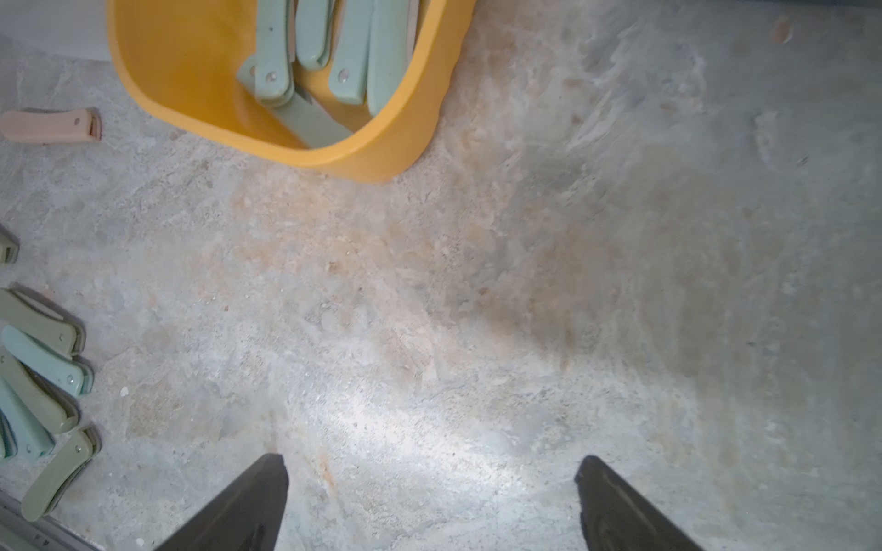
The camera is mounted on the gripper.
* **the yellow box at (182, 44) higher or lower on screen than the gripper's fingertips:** higher
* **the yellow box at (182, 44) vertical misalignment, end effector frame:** 12.5 cm up
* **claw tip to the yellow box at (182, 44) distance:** 23.8 cm
